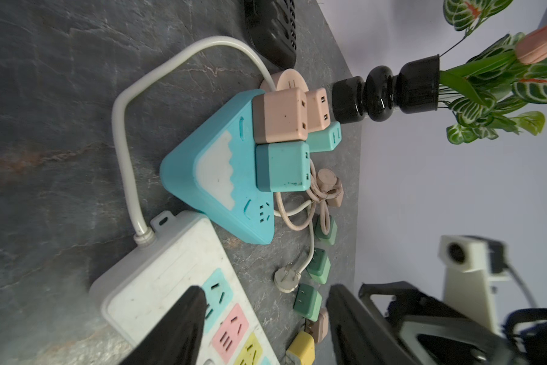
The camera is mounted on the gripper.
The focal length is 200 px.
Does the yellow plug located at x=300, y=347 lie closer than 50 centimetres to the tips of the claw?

Yes

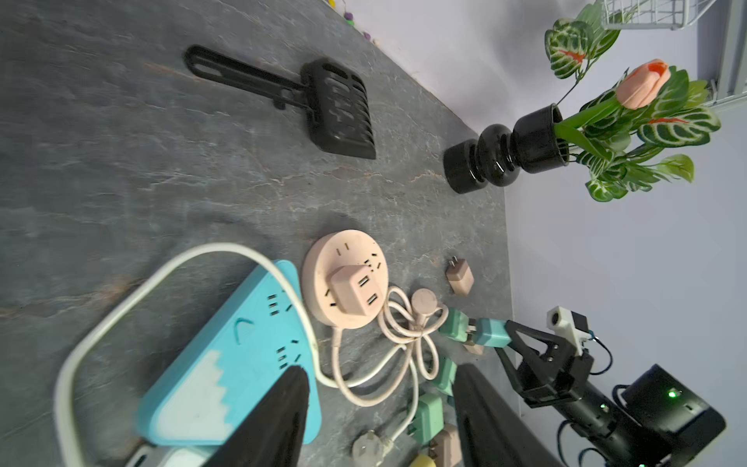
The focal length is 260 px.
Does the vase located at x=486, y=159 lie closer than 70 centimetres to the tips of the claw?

Yes

